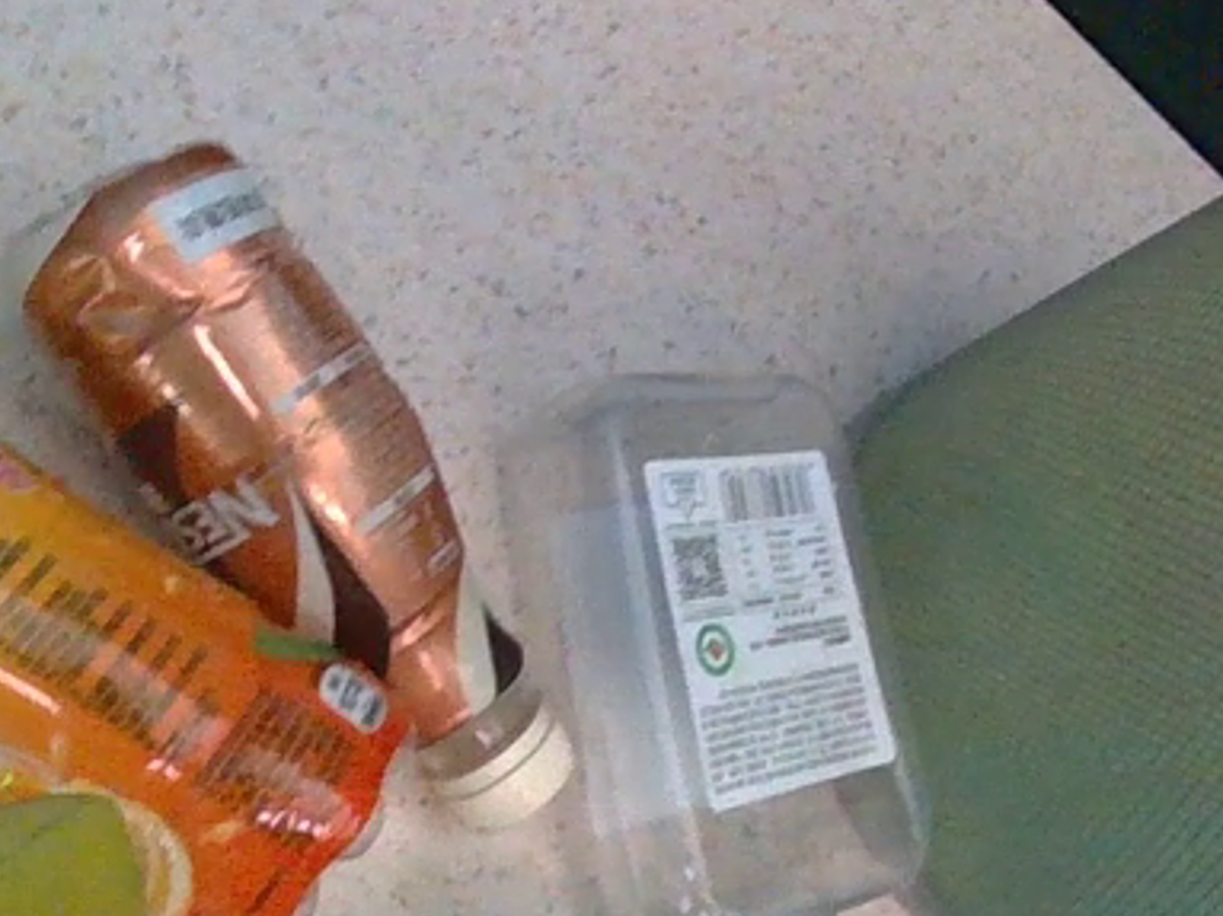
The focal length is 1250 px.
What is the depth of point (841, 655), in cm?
32.4
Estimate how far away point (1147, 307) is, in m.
0.30
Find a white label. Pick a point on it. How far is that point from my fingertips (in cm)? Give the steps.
Where the fingertips would meet: at (744, 866), depth: about 9.3 cm
White label: at (761, 585), depth: about 31.9 cm
Forward = object depth - fingertip depth = 31.9 - 9.3 = 22.6 cm
Right of the fingertips: about 0.7 cm
Down from the fingertips: about 1.1 cm
Distance = sqrt(forward^2 + right^2 + down^2) = sqrt(22.6^2 + 0.7^2 + 1.1^2) = 22.6 cm
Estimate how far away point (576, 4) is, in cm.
41.1
